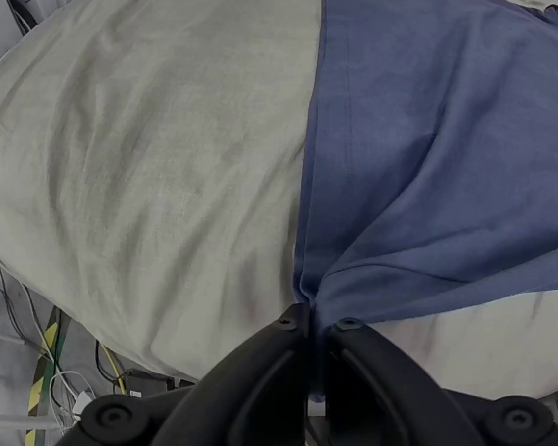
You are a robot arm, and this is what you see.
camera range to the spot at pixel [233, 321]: 14.0 centimeters
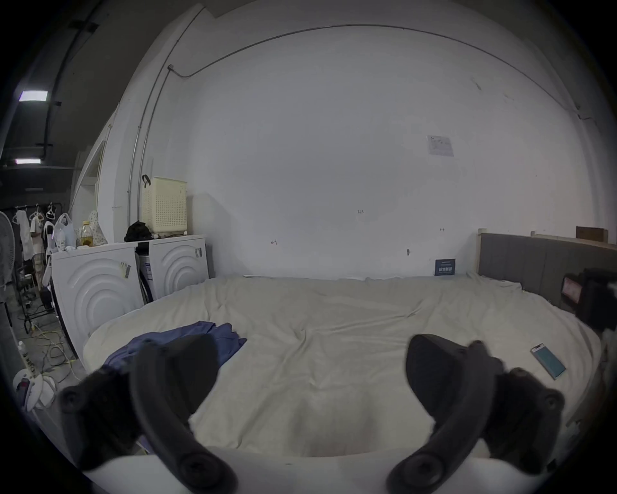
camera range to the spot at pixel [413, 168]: 108.8 centimeters
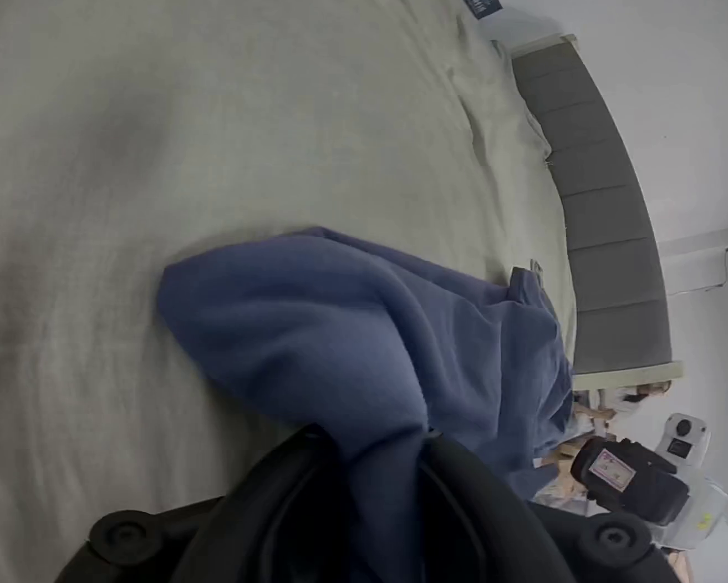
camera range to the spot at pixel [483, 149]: 28.3 centimeters
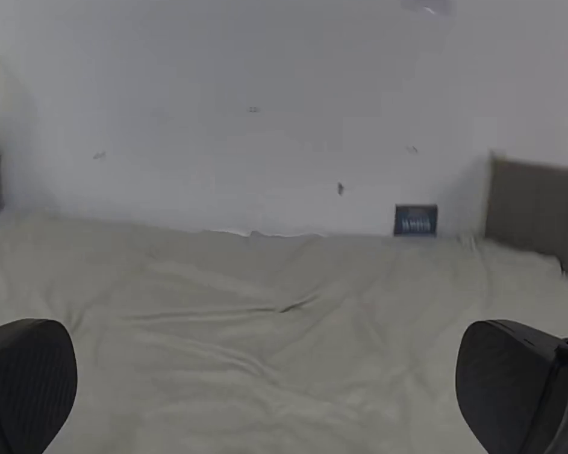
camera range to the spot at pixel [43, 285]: 68.0 centimeters
